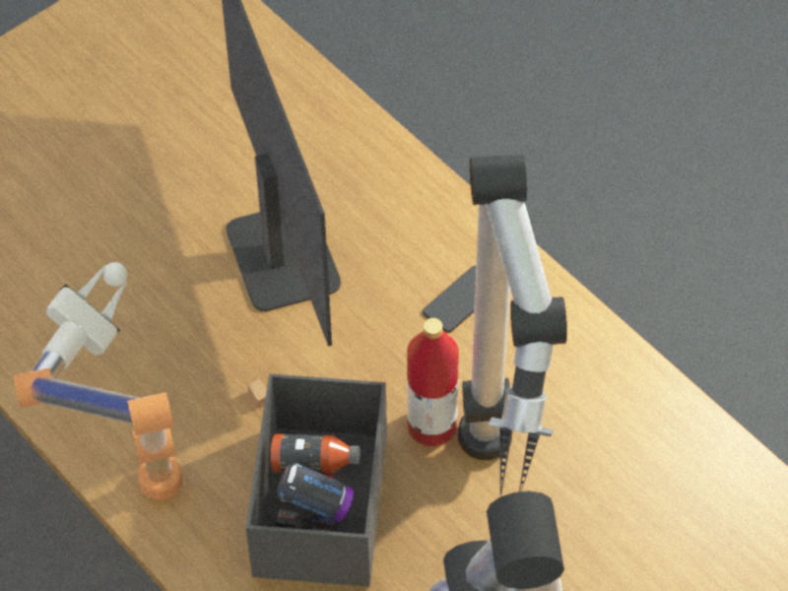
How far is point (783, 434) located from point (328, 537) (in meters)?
1.494

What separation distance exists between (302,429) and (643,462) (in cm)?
59.9

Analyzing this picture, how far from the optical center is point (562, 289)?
13.308 ft

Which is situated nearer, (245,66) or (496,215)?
(496,215)

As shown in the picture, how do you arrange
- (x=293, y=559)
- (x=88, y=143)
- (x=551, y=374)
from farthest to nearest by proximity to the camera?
(x=88, y=143) > (x=551, y=374) > (x=293, y=559)

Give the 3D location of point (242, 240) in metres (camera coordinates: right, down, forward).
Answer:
(-0.282, -0.102, 4.113)

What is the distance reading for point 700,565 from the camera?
3727 millimetres

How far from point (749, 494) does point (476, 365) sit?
550 millimetres

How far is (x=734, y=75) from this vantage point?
531.7 centimetres

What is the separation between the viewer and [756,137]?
520.7 centimetres

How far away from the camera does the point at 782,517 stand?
377.8 cm

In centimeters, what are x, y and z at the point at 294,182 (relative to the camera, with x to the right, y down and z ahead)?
(-16.7, -18.9, 369.2)

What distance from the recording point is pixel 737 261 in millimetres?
5001

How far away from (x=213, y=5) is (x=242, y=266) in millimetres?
664

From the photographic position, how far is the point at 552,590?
3.311m

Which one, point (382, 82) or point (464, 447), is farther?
point (382, 82)

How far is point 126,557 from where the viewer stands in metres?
4.581

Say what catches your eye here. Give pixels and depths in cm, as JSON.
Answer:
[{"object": "jar", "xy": [314, 492], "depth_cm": 359.9}, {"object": "phone", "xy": [454, 301], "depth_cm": 403.2}]
